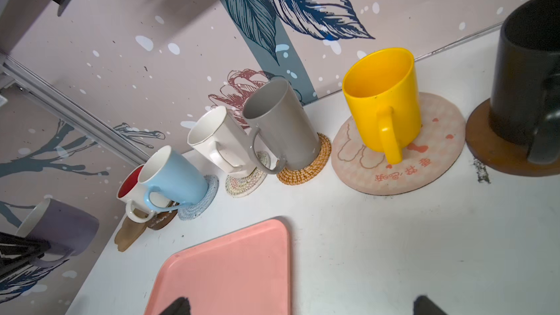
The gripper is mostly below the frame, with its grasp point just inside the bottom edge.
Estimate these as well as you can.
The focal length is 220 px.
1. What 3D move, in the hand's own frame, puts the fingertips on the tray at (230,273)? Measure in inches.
Left: 4.0 inches, then down: 7.0 inches, then forward: 7.0 inches
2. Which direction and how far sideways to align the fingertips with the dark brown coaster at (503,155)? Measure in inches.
Right: 8.3 inches
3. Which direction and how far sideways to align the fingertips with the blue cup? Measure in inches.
Left: 9.2 inches
